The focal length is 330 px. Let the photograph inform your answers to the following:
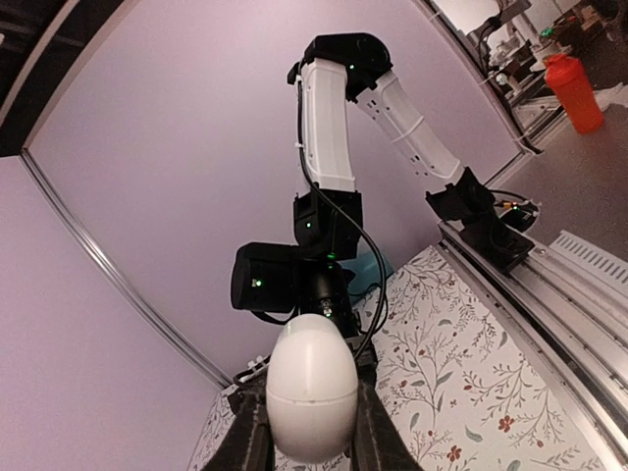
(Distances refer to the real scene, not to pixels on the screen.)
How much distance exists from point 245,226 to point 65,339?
503mm

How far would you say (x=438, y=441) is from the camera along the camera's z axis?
307 millimetres

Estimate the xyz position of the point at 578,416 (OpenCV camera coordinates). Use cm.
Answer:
(24.4, 17.0, 20.5)

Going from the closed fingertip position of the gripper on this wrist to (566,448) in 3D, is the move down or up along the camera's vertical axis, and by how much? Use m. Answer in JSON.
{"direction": "down", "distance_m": 0.140}

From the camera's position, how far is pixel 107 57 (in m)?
0.667

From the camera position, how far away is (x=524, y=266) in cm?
42.6

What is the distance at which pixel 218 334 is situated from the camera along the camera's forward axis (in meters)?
0.863

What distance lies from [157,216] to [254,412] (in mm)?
795

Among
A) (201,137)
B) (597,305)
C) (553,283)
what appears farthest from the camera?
(201,137)

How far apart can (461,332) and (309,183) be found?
296 millimetres

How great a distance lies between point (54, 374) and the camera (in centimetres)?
49.6

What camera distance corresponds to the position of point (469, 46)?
0.606 m

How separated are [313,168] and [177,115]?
50.2 centimetres

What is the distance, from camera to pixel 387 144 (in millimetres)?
709

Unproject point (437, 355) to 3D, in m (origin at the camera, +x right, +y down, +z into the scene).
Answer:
(0.177, 0.175, 0.426)

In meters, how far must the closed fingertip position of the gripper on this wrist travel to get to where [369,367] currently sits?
0.202

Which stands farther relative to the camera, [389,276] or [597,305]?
[389,276]

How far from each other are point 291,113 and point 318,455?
0.702m

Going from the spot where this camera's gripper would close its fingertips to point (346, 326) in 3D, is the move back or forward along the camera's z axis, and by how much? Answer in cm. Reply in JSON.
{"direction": "forward", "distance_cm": 22.2}

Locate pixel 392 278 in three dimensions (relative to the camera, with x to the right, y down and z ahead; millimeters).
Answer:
(179, 103, 716)

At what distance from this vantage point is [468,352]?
0.386 meters

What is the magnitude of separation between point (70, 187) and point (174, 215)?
0.350 metres

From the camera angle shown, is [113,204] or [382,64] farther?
[113,204]

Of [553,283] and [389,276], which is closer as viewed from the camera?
[553,283]

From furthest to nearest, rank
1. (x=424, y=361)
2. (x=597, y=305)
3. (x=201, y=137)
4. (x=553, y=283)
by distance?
(x=201, y=137) > (x=424, y=361) > (x=553, y=283) > (x=597, y=305)

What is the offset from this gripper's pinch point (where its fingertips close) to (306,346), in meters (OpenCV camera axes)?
(-0.002, -0.021, -0.008)

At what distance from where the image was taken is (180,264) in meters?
0.810
